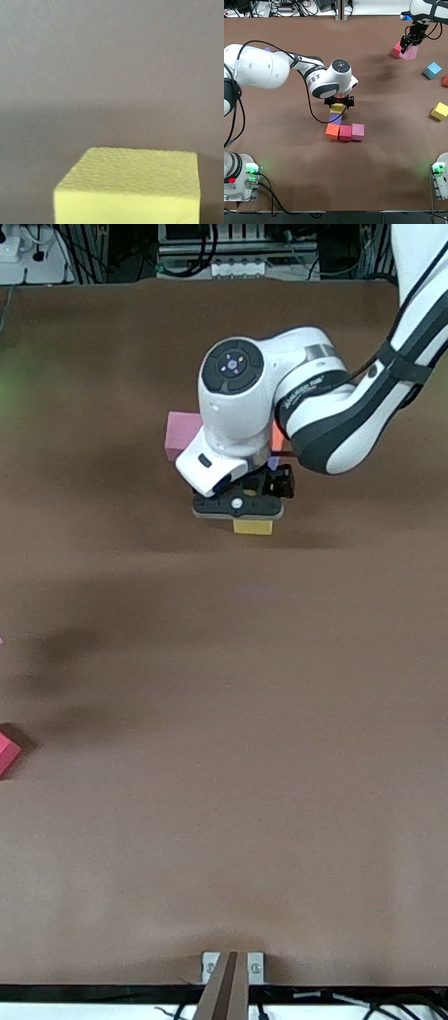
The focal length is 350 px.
**Checking: how far is the point at (108, 102) from my camera right now? A rough figure will do.**
Somewhere near 19 cm.

**Can you tell if the point at (149, 203) is closer to the camera than the point at (152, 55)?**
yes

**how far away is the point at (111, 198) from the point at (43, 90)
A rough figure will do.**
Best guess: 8 cm.

**I'm wondering how far the point at (20, 201) is from the point at (149, 203). A rough figure will do.**
Best guess: 11 cm.

**The point at (20, 201) is further than the point at (111, 198) by how much? A rough figure will do.**
Around 8 cm, I think.

**How far is the point at (43, 90) from where the picture was taken? A rough figure will do.**
20 cm, roughly.

**Give the depth of the point at (178, 220) relative to the camera. A rough figure will do.**
About 14 cm from the camera.

**How far is the point at (178, 220) to the point at (152, 55)? A rough figure will do.**
About 9 cm.

